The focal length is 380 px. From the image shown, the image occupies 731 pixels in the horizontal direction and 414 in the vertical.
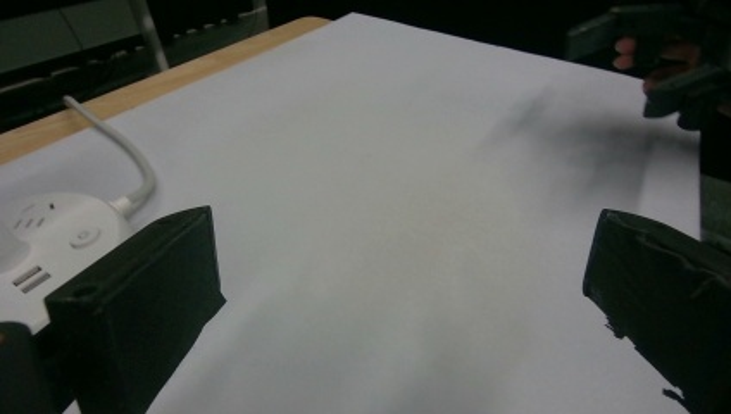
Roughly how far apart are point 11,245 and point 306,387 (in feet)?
0.584

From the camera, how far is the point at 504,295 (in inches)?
9.29

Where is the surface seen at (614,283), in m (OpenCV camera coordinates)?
(0.053, 0.016, 0.080)

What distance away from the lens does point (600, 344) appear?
21.4 cm

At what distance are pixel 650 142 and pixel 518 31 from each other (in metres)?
0.534

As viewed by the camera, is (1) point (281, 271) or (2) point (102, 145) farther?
(2) point (102, 145)

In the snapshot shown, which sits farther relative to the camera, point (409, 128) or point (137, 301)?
point (409, 128)

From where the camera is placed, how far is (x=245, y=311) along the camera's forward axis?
0.731 feet

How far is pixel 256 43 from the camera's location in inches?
21.88

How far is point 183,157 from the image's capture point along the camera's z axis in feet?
1.080

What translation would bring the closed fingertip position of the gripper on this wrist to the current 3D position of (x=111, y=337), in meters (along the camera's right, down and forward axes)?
(-0.050, 0.013, -0.055)

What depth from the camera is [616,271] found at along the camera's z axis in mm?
79

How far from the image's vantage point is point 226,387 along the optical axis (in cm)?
19.1

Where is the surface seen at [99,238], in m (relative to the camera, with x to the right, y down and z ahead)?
(-0.159, 0.019, 0.222)

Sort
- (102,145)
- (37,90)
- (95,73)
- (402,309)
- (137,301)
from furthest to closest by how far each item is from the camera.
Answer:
(95,73)
(37,90)
(102,145)
(402,309)
(137,301)

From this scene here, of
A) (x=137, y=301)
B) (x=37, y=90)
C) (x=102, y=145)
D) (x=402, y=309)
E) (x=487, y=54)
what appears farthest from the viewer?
(x=37, y=90)

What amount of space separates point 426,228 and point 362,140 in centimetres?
12.2

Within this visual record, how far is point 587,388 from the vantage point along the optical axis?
0.196 metres

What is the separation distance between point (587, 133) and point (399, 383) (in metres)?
0.317

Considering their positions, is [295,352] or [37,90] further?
[37,90]

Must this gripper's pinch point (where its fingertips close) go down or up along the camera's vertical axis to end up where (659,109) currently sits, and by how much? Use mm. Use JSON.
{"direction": "up", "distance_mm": 72}

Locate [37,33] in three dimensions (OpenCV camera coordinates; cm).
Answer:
(-110.5, -58.4, 125.2)

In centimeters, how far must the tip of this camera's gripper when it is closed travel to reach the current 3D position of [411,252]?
14.9

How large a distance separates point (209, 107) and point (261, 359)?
0.288 metres

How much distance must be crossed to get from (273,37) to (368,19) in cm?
15.5

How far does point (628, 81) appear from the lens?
0.452m

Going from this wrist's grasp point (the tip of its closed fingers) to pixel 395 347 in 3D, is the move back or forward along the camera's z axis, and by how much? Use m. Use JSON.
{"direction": "forward", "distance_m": 0.096}
